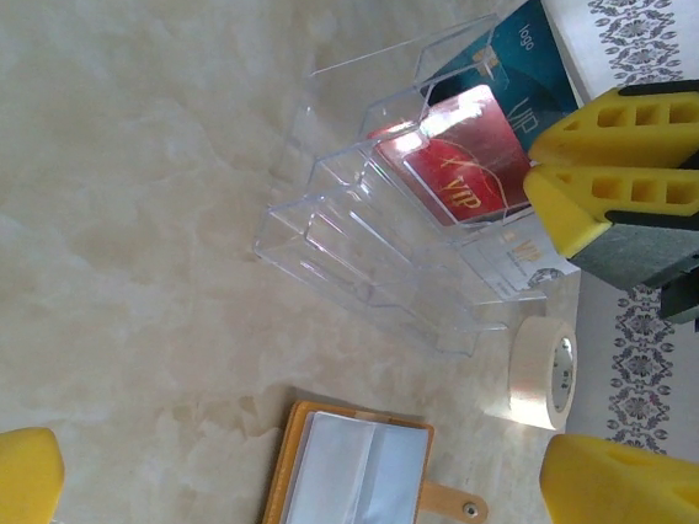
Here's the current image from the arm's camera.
teleop here, will the red credit card fit between the pads at 7 cm open? True or false?
True

how far is it the white tape roll at (542, 381) to the red credit card at (462, 160)
(in cm)
Approx. 33.5 cm

